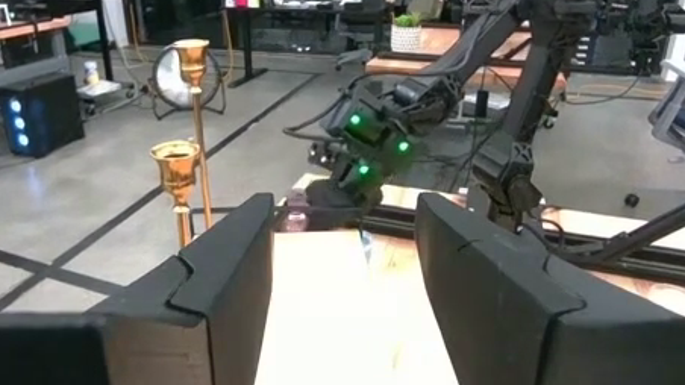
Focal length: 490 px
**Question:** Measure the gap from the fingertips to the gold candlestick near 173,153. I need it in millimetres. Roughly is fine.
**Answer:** 233 mm

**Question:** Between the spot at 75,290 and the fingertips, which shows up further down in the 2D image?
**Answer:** the spot at 75,290

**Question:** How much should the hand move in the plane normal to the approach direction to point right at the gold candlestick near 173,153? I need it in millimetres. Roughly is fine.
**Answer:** 96 mm to the left; 67 mm down

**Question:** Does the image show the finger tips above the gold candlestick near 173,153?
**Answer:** no

